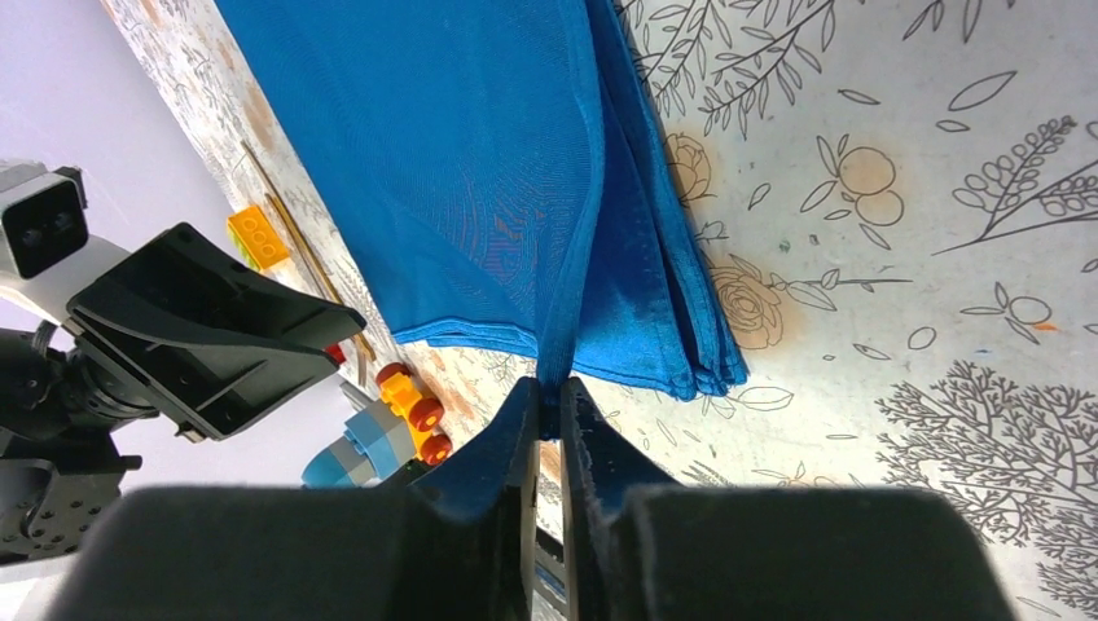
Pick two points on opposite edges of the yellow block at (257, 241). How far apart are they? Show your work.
True size ≈ 6.5 cm
Endpoints: (239, 212), (273, 265)
Apparent size = √((273 - 239)² + (265 - 212)²) = 63 px
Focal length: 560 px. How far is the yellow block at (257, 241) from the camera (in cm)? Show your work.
Depth = focal length × true size / apparent size = 560 × 6.5 / 63 = 57.8 cm
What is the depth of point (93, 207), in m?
0.69
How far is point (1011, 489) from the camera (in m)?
0.12
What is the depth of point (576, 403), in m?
0.12
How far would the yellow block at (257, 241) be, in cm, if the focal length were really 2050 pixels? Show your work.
Depth = focal length × true size / apparent size = 2050 × 6.5 / 63 = 211.5 cm
